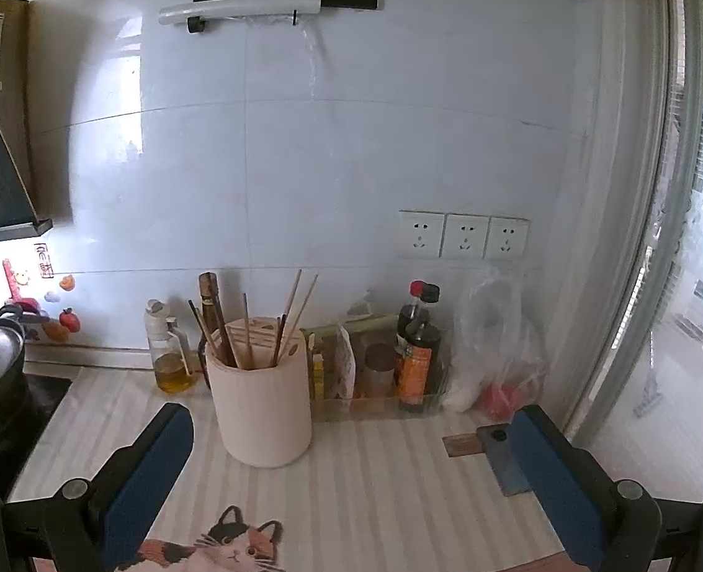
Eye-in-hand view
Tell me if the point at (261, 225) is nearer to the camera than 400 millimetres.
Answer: No.
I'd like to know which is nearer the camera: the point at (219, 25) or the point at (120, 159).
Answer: The point at (219, 25).
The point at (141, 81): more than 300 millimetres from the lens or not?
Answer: Yes.
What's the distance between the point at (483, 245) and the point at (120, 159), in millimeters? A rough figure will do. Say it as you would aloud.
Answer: Six hundred seventy-six millimetres.
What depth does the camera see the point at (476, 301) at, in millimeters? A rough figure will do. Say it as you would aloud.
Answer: Six hundred six millimetres.
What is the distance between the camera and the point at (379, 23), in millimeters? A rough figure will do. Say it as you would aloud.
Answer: Four hundred ninety-nine millimetres.
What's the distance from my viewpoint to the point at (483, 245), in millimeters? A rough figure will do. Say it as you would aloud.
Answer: Six hundred ninety-four millimetres.
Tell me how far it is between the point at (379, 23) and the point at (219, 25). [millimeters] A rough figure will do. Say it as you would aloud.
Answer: Two hundred fifty millimetres.
